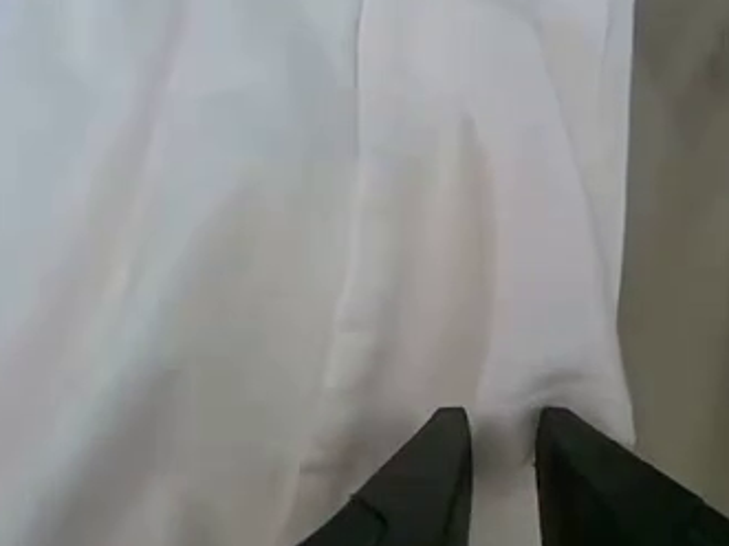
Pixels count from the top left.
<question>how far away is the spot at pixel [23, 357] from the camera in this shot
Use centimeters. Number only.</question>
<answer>12.5</answer>
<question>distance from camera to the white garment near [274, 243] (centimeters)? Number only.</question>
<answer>13.5</answer>
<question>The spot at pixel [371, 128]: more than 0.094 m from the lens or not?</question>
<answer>Yep</answer>
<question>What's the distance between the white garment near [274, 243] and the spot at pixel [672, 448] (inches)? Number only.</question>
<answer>3.2</answer>
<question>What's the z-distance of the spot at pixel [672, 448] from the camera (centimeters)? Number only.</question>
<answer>12.3</answer>
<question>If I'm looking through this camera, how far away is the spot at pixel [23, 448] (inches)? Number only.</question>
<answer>4.6</answer>
